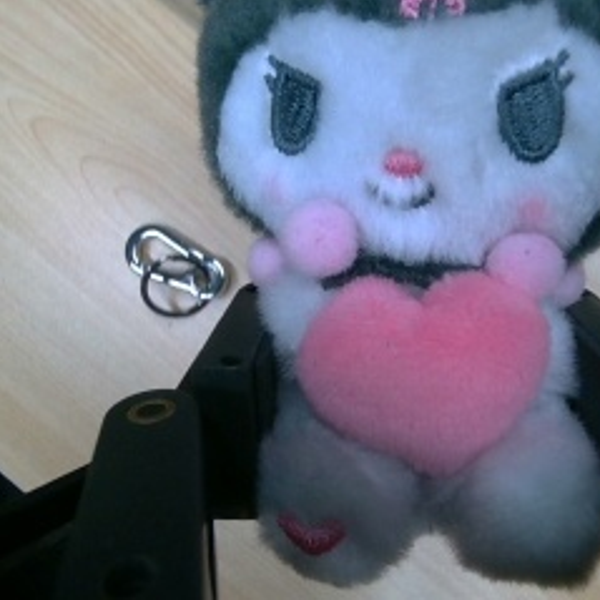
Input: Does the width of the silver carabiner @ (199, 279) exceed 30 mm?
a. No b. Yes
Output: b
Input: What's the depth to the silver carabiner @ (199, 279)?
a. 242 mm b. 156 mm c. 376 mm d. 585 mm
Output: a
